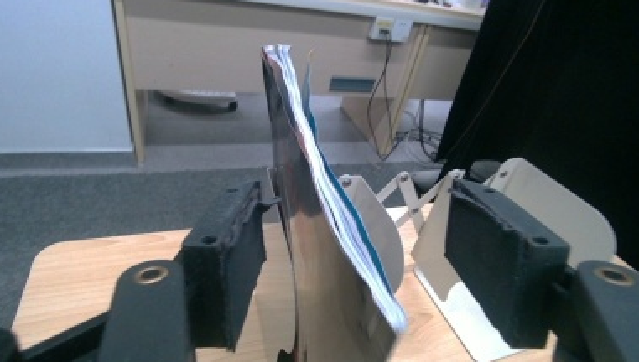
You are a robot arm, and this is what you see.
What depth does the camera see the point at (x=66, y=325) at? around 336 mm
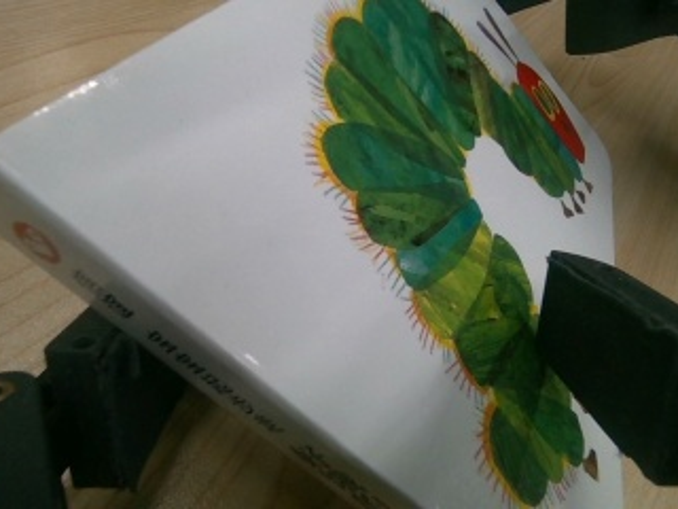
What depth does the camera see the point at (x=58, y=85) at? around 126 mm
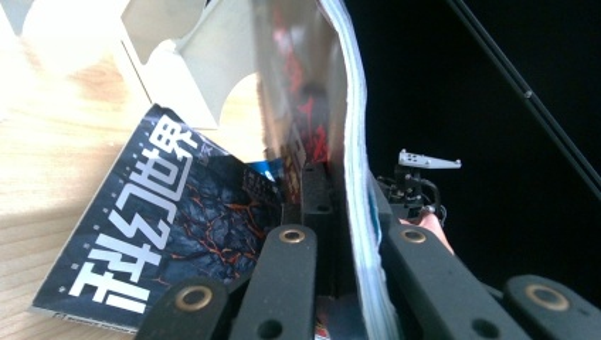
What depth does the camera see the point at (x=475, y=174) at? around 1086 mm
